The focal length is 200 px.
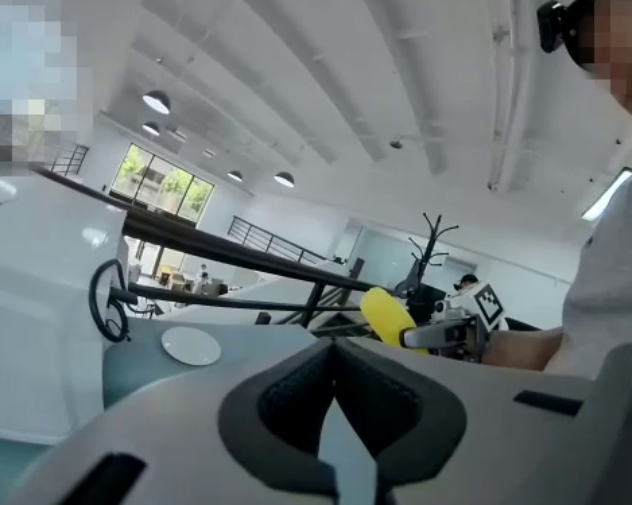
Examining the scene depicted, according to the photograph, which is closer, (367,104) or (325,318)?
(367,104)

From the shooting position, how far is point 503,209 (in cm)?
285.9

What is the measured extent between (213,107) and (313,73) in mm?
3141

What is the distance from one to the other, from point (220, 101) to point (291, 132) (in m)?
1.915

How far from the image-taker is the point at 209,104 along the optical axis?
4093 mm

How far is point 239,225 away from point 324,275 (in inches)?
239.28

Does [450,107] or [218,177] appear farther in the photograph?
[218,177]

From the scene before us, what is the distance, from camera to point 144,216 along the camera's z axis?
46.2cm

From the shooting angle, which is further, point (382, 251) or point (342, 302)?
point (382, 251)

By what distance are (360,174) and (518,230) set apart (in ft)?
12.240

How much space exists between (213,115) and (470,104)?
576.5 centimetres

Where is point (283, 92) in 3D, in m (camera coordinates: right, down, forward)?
(-0.695, -3.180, 3.379)

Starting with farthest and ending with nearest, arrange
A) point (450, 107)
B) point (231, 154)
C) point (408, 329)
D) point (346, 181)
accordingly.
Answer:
point (231, 154)
point (346, 181)
point (450, 107)
point (408, 329)

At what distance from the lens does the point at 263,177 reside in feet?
21.149

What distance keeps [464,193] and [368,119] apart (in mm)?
2400

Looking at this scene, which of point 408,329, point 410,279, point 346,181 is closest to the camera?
point 408,329

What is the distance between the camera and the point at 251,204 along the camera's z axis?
6.720 m

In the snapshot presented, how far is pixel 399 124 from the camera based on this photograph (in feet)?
9.941

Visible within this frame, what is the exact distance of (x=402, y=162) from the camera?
411.1 cm

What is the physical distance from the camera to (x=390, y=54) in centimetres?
163.3

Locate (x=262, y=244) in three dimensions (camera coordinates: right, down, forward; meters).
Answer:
(-1.637, -0.238, 6.103)

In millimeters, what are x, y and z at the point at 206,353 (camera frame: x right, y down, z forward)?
(-282, 261, 469)

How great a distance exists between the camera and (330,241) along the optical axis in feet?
16.903
